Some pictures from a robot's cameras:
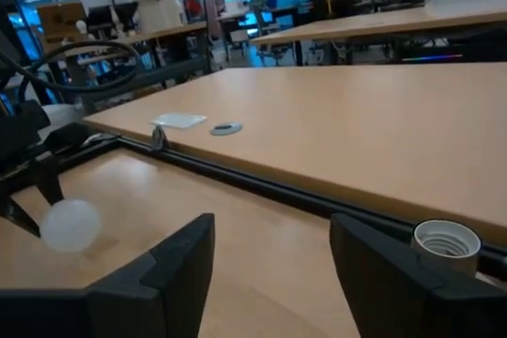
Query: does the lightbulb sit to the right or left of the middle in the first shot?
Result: left
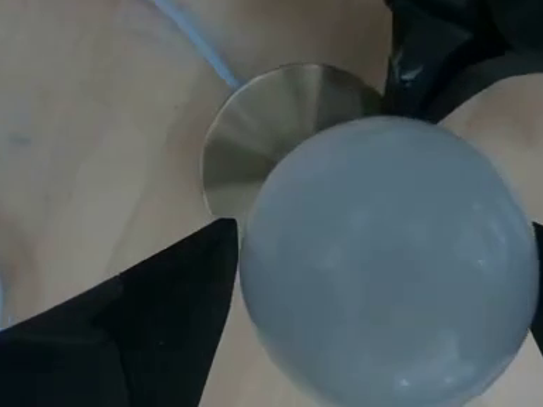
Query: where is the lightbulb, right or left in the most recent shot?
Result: right
